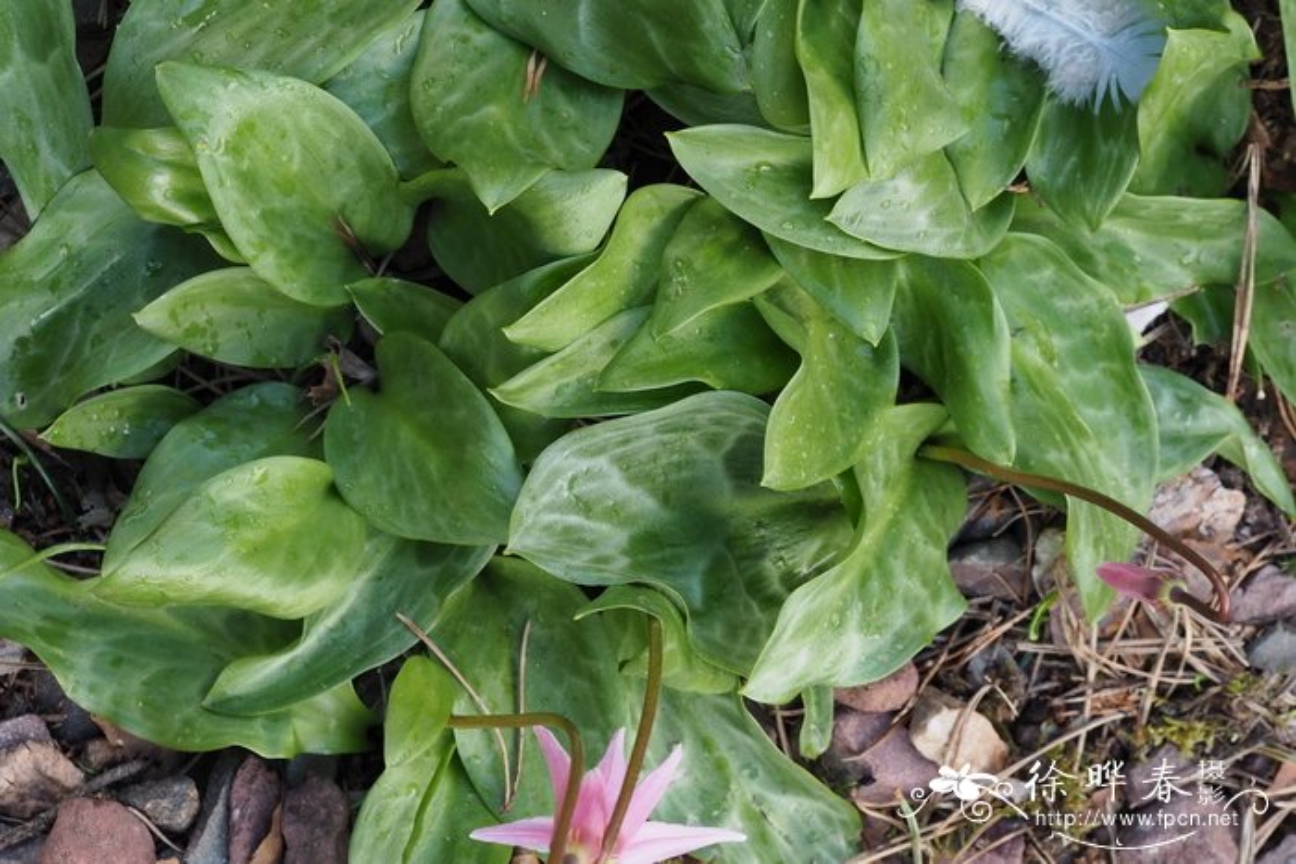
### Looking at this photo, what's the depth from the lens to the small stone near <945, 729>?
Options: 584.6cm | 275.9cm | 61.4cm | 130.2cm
61.4cm

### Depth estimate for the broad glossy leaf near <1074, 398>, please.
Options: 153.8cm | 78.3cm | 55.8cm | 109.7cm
55.8cm

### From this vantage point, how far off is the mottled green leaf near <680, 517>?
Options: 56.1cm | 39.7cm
56.1cm

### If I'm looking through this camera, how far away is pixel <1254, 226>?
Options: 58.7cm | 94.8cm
58.7cm

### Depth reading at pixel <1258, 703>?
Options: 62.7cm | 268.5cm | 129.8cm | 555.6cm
62.7cm

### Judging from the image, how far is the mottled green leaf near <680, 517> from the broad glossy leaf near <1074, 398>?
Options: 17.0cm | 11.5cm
11.5cm

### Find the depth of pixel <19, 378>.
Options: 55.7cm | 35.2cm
55.7cm

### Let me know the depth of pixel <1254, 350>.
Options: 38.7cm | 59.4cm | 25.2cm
59.4cm

